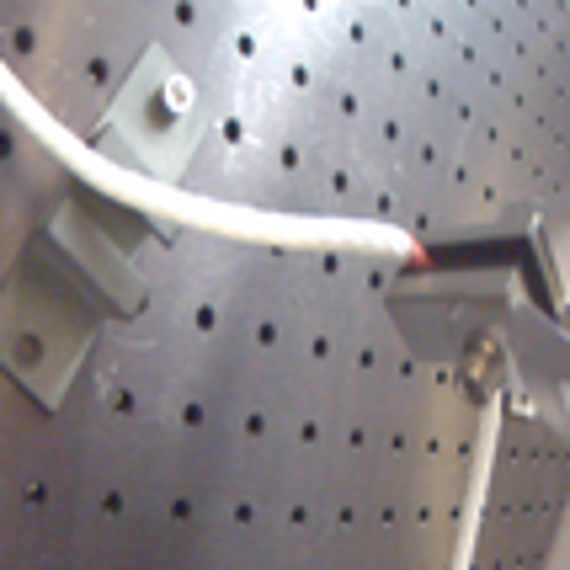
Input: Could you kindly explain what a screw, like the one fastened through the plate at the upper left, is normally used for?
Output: A screw is normally used to fasten parts together or hold something in place.
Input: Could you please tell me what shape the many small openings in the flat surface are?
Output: The small openings are round.
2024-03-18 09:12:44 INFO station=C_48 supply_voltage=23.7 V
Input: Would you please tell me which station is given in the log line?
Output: The station given in the log line is C_48.
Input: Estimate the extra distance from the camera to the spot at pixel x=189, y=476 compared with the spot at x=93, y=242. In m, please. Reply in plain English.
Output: 0.047m more distance.
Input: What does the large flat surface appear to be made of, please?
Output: Grey metal
